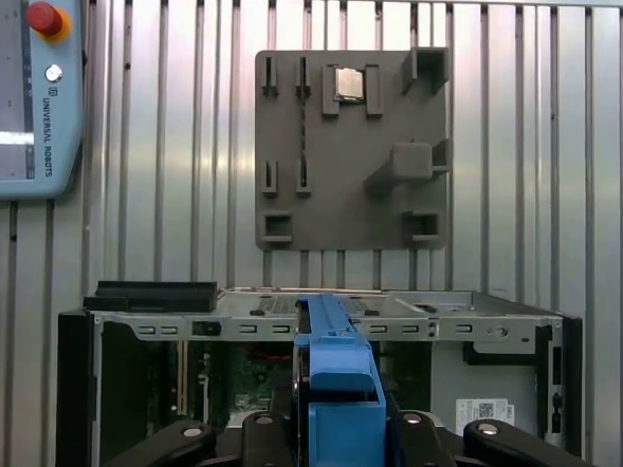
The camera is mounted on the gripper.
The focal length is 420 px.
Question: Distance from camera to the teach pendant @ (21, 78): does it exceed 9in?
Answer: yes

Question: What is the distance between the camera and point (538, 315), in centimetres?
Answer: The depth is 31cm.

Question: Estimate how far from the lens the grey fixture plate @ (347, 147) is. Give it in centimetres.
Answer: The grey fixture plate @ (347, 147) sits about 45cm away.

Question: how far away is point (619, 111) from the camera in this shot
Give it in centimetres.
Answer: Estimated at 48cm.

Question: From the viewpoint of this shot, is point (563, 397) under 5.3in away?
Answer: no

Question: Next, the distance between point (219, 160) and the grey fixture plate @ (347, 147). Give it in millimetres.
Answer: It's about 140mm.

